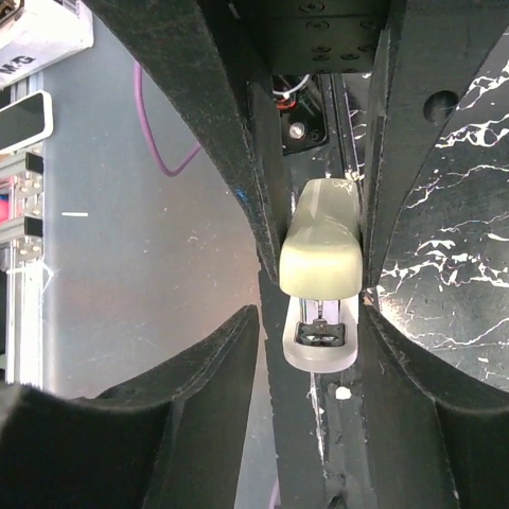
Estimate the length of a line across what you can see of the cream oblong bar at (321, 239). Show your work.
True size ~ 2.5 cm
Opposite edges: (285, 239), (358, 239)
Size in the image = 358 - 285 = 73 px
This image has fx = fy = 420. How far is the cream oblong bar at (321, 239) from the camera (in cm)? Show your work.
Depth = focal length * true size / size in the image = 420 * 2.5 / 73 = 14.4 cm
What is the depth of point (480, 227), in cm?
40.7
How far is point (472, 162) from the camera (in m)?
0.418
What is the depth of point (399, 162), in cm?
11.3
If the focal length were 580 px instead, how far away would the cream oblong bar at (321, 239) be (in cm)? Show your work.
Depth = focal length * true size / size in the image = 580 * 2.5 / 73 = 19.9 cm
